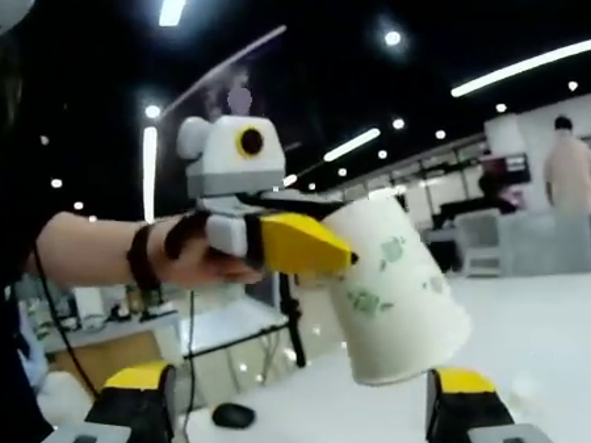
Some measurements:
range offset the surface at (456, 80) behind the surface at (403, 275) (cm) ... 309
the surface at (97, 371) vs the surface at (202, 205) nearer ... surface at (202, 205)
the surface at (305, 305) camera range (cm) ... 442
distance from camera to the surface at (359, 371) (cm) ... 12
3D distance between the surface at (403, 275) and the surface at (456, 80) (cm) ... 438
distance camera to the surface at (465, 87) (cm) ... 280
